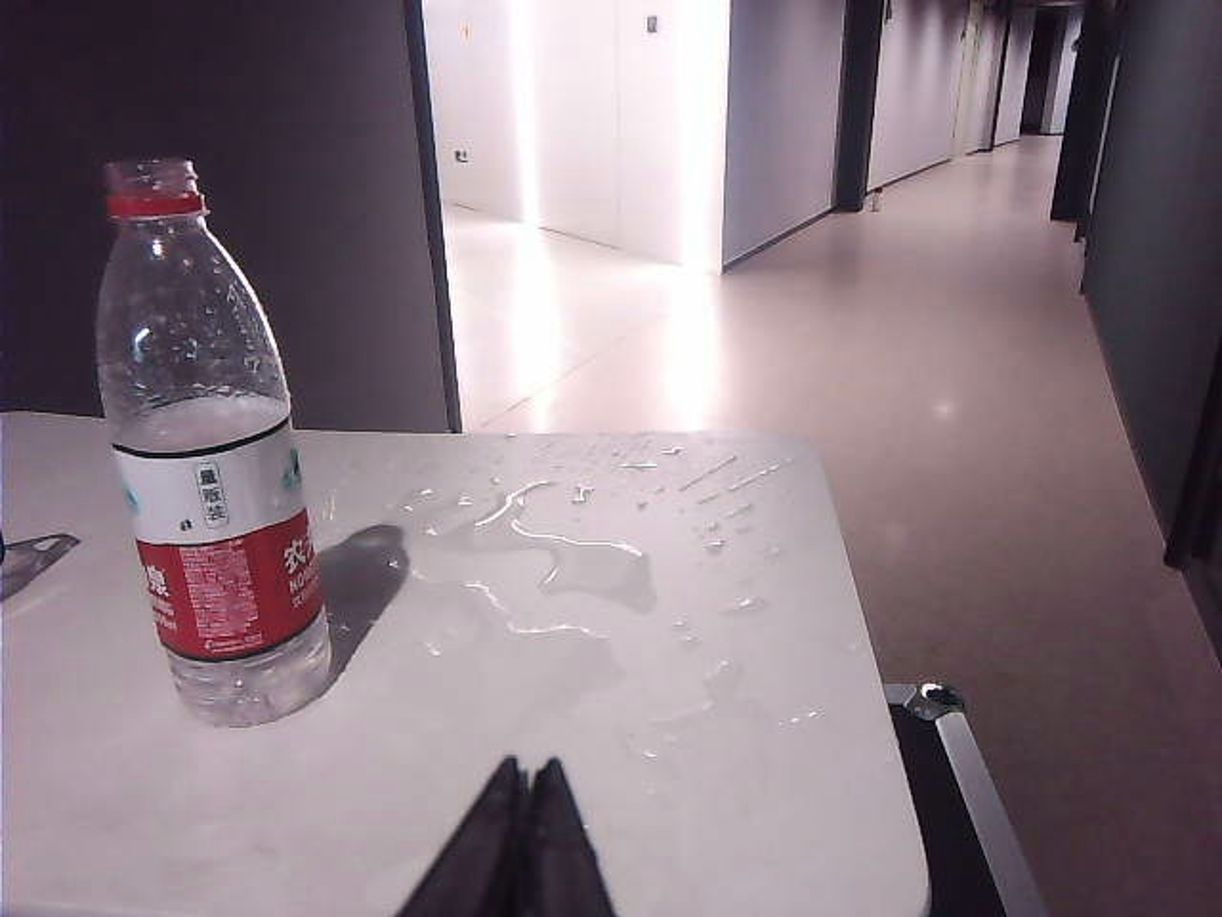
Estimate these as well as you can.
how long the bottle is (cm)?
~22.9 cm
Give the depth of the bottle relative to the camera. (in cm)
~32.1 cm
